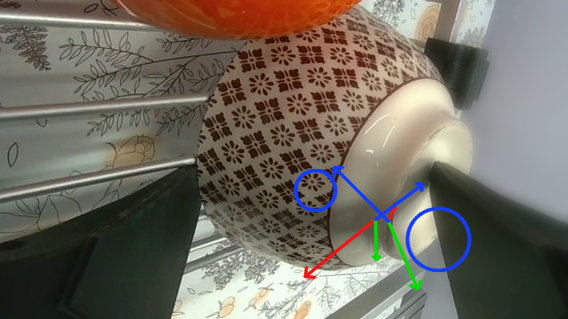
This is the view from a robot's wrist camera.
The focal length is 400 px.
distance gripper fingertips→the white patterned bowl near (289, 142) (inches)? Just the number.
1.6
